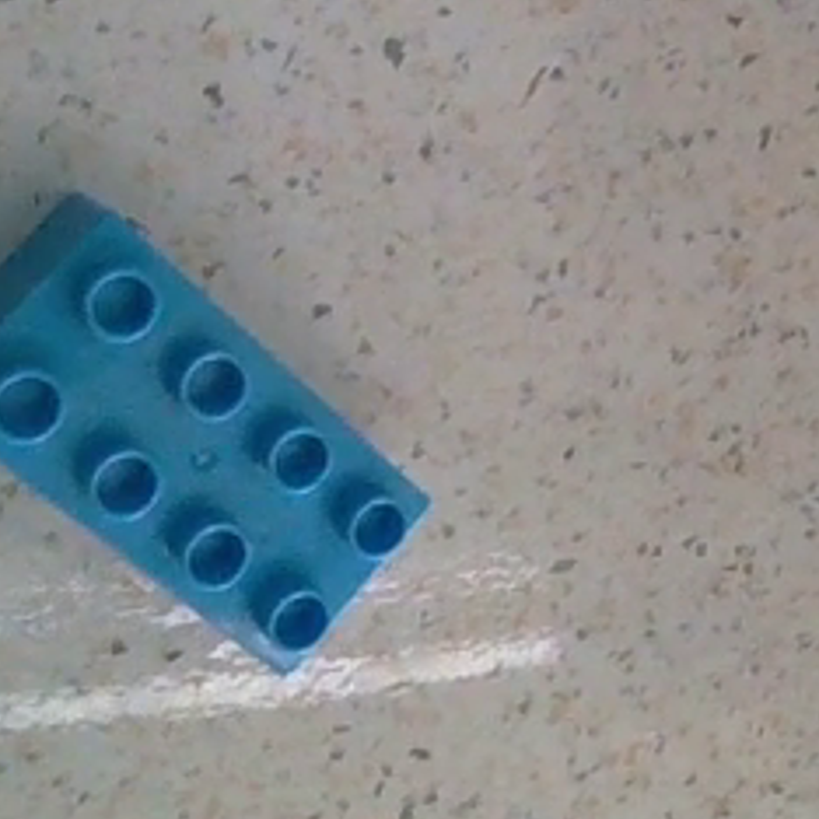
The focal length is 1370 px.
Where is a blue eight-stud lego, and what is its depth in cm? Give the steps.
Location: (166, 432)
Endpoints: (91, 529), (250, 338)
Apparent size = √((250 − 91)² + (529 − 338)²) = 249 px
Physical size ≈ 3.1 cm
Distance = focal length × physical size / apparent size = 1370 × 3.1 / 249 = 17.1 cm
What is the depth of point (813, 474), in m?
0.261
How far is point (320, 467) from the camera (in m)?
0.181
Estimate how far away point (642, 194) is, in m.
0.230
